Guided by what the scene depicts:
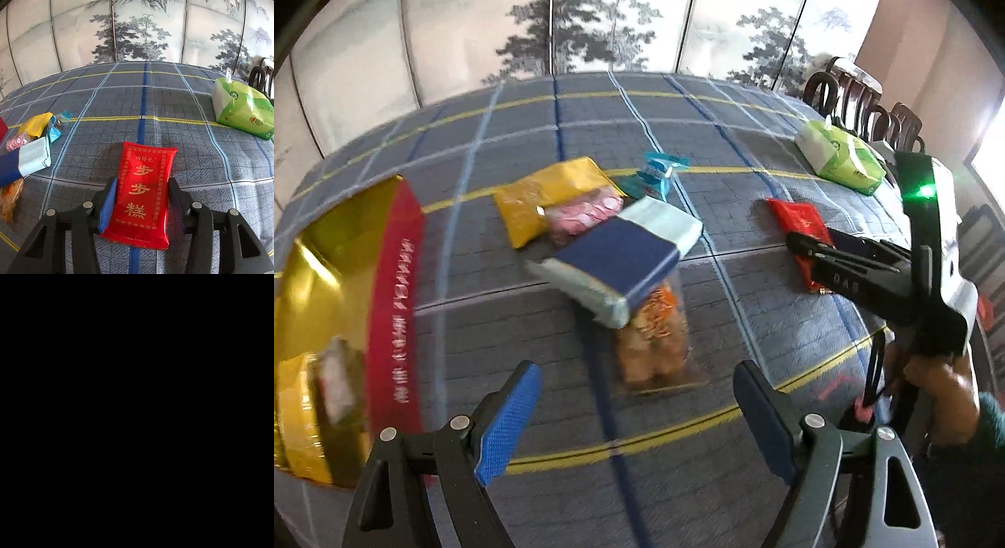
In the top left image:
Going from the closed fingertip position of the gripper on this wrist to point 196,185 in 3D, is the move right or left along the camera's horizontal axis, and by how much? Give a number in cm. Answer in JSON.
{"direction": "right", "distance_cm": 5.5}

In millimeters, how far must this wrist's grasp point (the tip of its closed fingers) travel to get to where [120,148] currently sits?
50

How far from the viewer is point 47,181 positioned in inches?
4.89

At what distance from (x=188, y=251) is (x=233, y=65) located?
1243 millimetres

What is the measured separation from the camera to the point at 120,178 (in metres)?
0.115

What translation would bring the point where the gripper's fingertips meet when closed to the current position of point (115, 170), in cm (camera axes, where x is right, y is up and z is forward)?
(-2.9, 1.0, 0.8)

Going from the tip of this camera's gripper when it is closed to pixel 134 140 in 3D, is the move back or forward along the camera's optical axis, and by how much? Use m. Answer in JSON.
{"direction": "forward", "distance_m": 0.036}

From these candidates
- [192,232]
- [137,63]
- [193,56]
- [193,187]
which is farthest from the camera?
[193,56]

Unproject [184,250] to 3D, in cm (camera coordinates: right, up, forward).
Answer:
(4.0, -9.6, 7.3)

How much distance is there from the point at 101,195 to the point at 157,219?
1.92 inches

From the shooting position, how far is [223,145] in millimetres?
151

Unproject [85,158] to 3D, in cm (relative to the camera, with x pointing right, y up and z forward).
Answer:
(-6.3, -2.5, 14.7)

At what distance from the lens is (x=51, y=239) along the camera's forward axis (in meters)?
0.040

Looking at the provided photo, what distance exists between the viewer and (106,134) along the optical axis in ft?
0.562

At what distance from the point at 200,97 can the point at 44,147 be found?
0.289 metres

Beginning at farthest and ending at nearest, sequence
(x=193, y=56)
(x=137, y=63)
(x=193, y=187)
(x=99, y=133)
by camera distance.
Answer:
(x=193, y=56) > (x=137, y=63) > (x=99, y=133) > (x=193, y=187)

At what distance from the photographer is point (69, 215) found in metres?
0.065

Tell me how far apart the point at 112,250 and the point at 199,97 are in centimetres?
28.3

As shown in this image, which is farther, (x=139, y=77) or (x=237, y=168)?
(x=139, y=77)

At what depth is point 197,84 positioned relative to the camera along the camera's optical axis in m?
0.287

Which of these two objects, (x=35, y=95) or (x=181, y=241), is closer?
(x=181, y=241)

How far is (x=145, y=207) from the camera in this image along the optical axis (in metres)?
0.096

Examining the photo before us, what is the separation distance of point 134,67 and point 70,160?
34.2 cm

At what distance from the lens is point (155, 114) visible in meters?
0.197

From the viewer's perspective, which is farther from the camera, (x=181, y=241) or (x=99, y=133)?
(x=99, y=133)

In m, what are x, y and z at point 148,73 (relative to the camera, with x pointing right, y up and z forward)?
(0.031, 0.179, 0.331)

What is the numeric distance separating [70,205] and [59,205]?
15 mm
